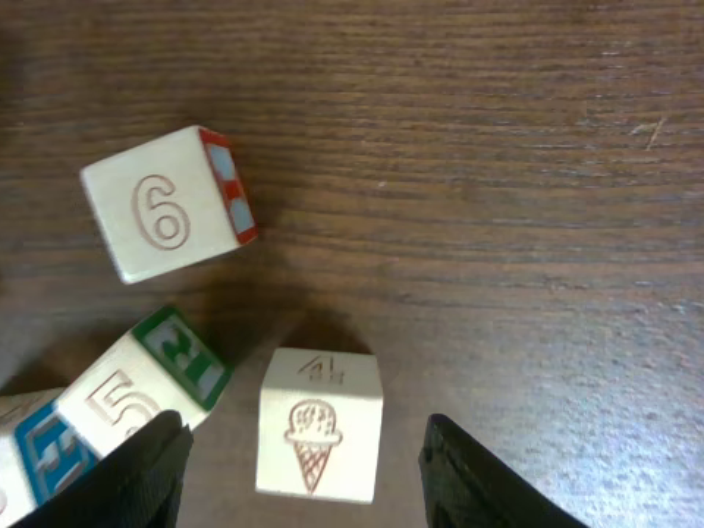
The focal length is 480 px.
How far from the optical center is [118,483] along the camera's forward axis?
6.2cm

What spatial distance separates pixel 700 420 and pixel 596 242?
0.063 meters

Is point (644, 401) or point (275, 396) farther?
point (644, 401)

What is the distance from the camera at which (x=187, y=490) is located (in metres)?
0.153

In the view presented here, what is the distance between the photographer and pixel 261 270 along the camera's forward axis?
0.464 feet

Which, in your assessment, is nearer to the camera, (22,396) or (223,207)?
(223,207)

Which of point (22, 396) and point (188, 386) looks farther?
point (22, 396)

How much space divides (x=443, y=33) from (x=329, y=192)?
0.053 m

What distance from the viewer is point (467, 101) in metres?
0.135

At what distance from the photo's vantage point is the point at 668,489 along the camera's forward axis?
15.6 cm

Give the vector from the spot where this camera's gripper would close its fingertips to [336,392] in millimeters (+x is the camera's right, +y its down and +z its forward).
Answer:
(6, -3, 23)

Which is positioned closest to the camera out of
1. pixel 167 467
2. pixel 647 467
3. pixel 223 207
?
pixel 167 467

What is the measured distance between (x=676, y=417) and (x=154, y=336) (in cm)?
15.4

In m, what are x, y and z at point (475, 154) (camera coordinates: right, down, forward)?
(0.034, -0.031, 0.138)

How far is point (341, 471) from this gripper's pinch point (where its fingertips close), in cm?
3.2

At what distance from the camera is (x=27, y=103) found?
0.431 feet

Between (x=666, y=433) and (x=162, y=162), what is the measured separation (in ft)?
0.536

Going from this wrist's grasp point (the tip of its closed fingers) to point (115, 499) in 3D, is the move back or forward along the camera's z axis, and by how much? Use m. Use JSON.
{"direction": "back", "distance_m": 0.035}

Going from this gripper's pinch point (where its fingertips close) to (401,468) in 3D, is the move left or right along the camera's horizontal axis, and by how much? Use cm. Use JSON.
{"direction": "right", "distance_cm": 2.6}

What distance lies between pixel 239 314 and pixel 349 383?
4.3cm

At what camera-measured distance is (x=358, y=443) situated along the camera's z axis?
118mm

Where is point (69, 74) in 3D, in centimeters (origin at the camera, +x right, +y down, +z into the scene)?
(-8.3, -5.6, 13.0)

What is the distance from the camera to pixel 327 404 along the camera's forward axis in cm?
11.6

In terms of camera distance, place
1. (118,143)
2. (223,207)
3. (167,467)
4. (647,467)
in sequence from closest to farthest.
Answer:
1. (167,467)
2. (223,207)
3. (118,143)
4. (647,467)

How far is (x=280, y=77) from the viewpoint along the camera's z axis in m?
0.132

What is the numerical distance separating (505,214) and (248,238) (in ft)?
0.240

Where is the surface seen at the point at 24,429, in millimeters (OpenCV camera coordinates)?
(-90, 45, 121)
